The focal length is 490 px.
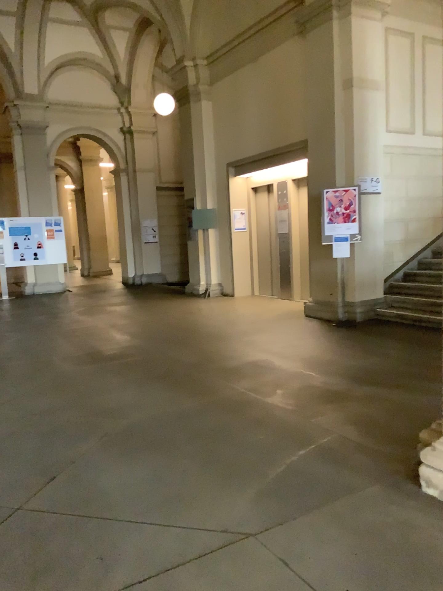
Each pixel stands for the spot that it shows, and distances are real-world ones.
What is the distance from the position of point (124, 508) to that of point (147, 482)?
0.24 meters

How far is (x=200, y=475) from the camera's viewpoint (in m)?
2.59

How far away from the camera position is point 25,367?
491 centimetres

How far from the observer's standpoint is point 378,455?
270 centimetres

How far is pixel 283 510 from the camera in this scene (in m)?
2.23

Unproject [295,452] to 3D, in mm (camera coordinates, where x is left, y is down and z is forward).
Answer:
(-428, 934, 2801)

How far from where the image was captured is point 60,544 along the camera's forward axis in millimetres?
2049

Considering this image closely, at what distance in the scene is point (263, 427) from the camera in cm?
319

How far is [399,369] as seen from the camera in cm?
422

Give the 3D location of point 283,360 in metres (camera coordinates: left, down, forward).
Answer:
(-0.61, 0.69, 4.73)

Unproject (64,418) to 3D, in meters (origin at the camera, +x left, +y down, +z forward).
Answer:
(1.12, 0.92, 3.51)

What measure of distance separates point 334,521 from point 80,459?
4.88 feet

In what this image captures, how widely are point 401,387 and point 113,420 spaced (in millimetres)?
2172

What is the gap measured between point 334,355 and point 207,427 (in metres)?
1.98

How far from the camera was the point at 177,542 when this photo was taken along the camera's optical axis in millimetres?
2039

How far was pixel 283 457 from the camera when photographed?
108 inches

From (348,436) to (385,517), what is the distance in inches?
33.5
